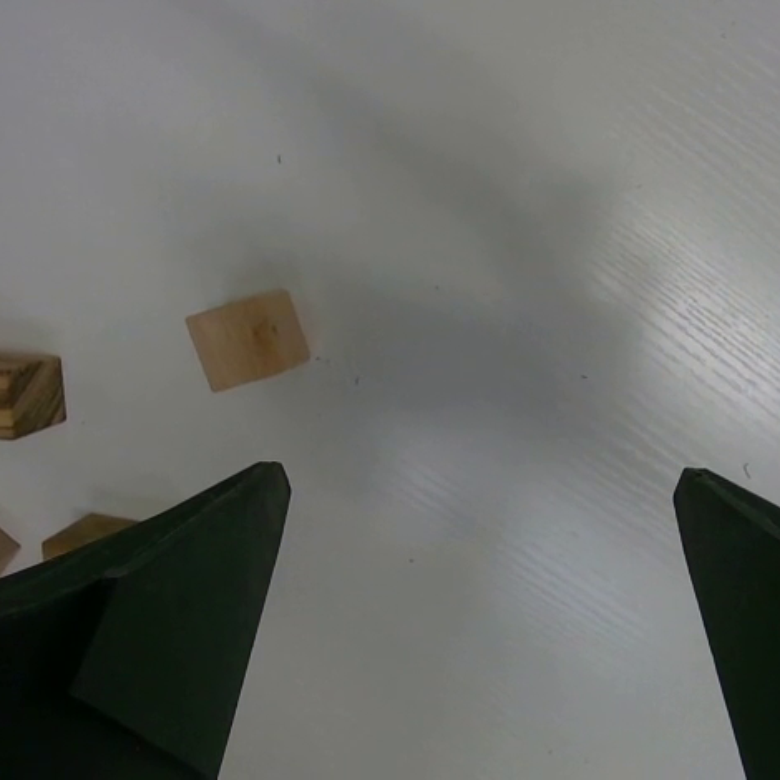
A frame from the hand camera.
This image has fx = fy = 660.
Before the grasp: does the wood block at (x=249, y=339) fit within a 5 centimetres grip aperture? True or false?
True
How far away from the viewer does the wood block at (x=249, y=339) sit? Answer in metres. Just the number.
0.237
